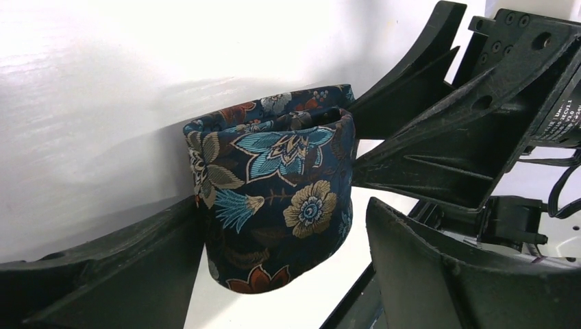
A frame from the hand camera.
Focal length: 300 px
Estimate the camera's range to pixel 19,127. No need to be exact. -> About 0.10 m.
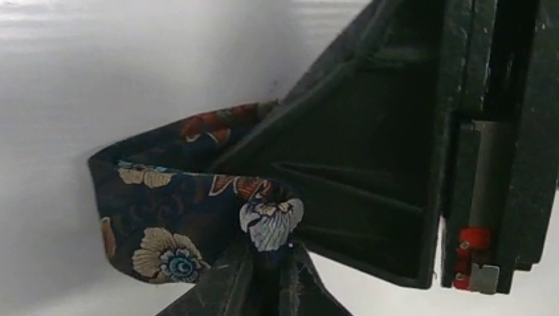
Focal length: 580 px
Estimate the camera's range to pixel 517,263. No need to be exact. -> About 0.14 m.
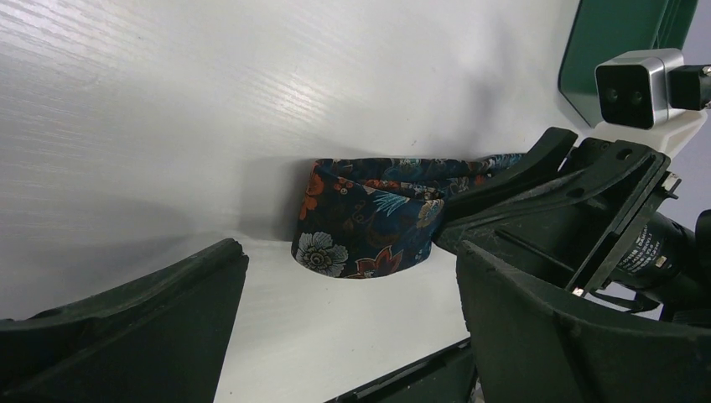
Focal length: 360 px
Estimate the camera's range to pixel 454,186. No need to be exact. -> About 0.28 m.
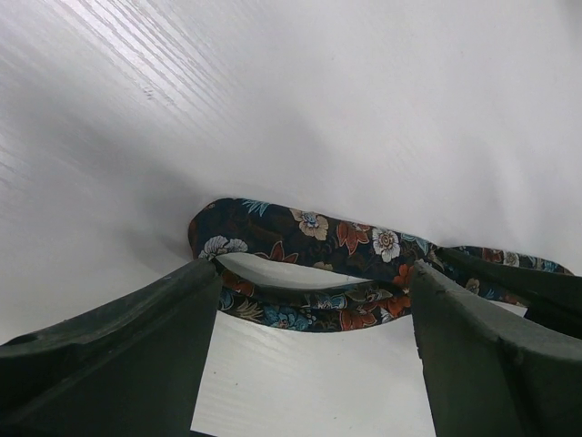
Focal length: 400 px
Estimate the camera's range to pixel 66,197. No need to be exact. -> About 0.17 m.
